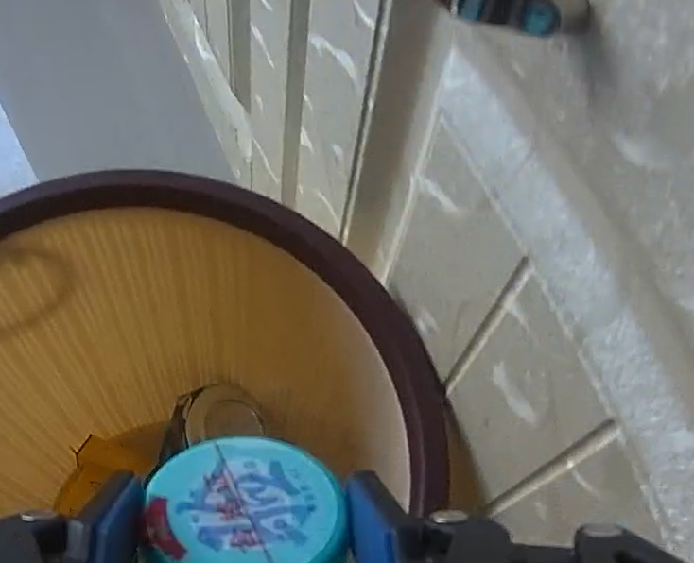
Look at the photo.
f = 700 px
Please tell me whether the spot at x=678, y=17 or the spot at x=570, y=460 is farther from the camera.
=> The spot at x=570, y=460.
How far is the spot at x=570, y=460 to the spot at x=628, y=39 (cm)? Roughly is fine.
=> 11 cm.
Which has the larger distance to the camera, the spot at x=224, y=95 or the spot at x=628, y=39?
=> The spot at x=224, y=95.
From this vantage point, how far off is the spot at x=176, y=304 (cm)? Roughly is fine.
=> 36 cm.
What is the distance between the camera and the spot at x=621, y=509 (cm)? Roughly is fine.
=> 16 cm.
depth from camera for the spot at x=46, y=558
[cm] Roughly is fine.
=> 9 cm.
